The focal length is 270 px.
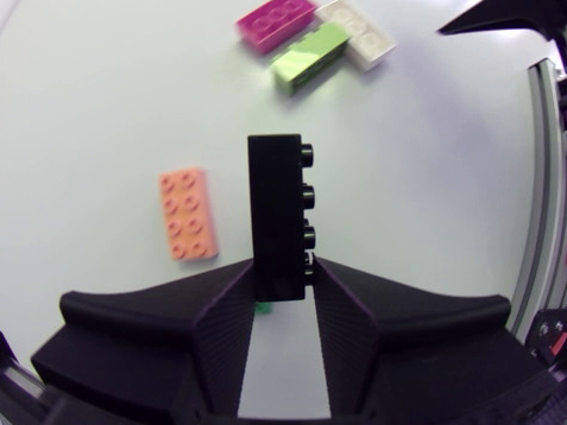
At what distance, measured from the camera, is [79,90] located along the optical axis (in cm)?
19.5

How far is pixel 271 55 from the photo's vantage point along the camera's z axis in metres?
0.192

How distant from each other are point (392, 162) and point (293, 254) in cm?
12.5

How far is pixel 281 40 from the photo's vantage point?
0.609 feet

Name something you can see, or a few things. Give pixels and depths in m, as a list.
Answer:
- black brick (278, 219): 0.114 m
- orange brick (188, 213): 0.177 m

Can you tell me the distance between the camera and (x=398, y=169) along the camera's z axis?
193 millimetres

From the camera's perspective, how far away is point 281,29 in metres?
0.170

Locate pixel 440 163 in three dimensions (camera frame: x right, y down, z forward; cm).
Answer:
(12.9, -3.8, 19.3)

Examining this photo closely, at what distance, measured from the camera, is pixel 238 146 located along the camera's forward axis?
0.638 feet

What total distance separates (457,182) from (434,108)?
0.215 ft

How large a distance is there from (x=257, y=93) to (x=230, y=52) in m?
0.047

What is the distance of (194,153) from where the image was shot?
0.640 feet

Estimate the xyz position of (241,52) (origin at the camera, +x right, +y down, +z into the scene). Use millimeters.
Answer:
(-35, -131, 192)

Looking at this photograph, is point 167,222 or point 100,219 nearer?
point 167,222

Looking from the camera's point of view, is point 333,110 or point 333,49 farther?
point 333,110

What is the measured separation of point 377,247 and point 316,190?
64 mm

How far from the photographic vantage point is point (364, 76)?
0.192 m

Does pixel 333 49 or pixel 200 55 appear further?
pixel 200 55
